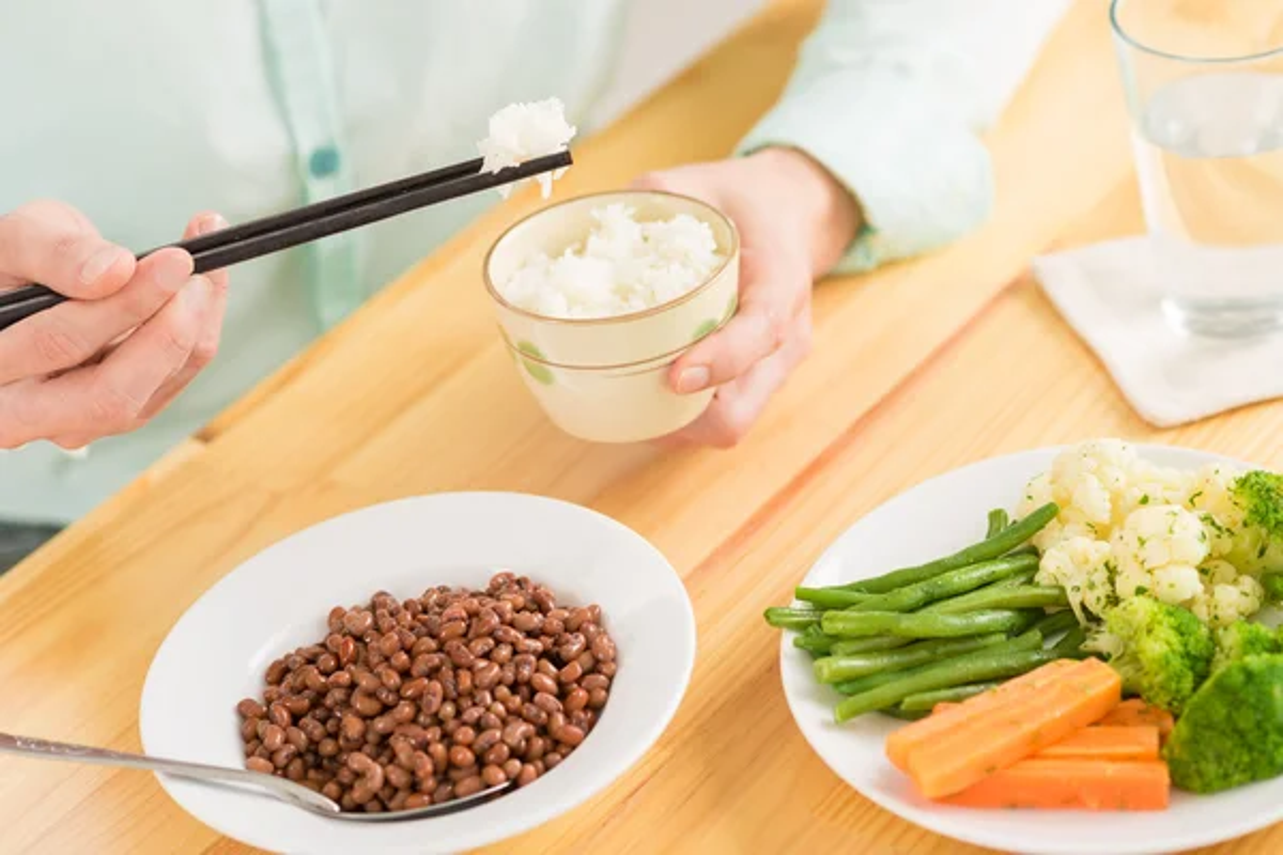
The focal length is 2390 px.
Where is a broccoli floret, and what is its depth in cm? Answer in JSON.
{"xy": [1157, 650], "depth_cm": 91.2}
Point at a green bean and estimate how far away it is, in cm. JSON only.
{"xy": [961, 556], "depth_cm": 100.5}
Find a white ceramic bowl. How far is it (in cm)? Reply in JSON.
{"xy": [614, 347], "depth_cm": 104.8}
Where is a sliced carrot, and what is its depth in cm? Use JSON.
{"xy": [1070, 787], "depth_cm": 89.0}
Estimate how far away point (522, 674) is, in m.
0.98
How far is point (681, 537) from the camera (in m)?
1.10
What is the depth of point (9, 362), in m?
1.04
